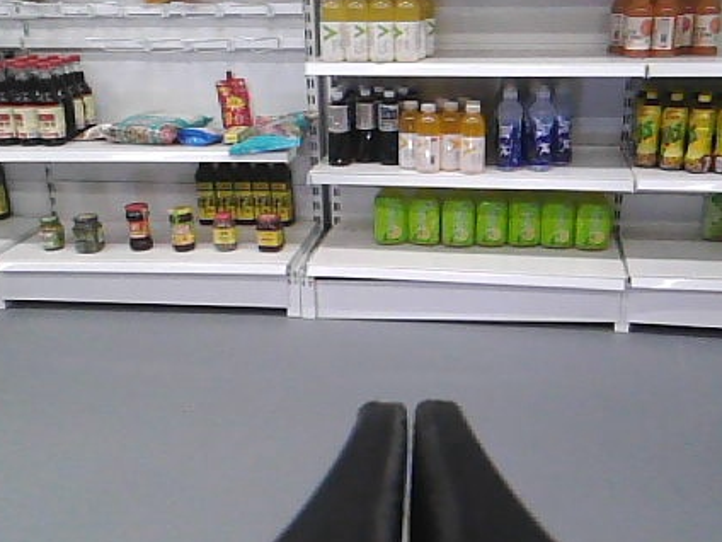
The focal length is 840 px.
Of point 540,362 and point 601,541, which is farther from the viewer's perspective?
point 540,362

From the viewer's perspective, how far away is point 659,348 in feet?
7.19

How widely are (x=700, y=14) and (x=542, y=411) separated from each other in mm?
1126

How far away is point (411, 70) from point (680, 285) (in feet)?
3.00

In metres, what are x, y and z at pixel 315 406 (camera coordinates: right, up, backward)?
(-0.107, -0.318, -1.990)

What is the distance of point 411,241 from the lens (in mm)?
2506

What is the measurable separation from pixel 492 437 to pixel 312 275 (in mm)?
779

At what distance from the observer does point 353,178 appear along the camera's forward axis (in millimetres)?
2336

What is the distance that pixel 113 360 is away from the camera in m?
2.25

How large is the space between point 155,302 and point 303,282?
1.481 feet

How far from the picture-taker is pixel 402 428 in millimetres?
117

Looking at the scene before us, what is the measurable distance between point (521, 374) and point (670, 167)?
702mm

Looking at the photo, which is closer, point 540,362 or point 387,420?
point 387,420

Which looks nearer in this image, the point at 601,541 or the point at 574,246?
the point at 601,541

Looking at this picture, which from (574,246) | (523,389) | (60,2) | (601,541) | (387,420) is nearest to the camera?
(387,420)

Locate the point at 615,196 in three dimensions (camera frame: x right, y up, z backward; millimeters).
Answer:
(777, 226, -2541)

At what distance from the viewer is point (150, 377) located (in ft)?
7.07

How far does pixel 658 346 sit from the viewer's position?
7.225 ft

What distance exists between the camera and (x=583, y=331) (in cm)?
230.4

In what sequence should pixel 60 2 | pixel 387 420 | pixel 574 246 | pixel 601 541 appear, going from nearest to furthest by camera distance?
pixel 387 420
pixel 601 541
pixel 574 246
pixel 60 2

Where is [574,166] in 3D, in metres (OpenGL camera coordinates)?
(0.601, 0.295, -2.344)

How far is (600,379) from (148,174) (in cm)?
158.6

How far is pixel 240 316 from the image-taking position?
2483 mm
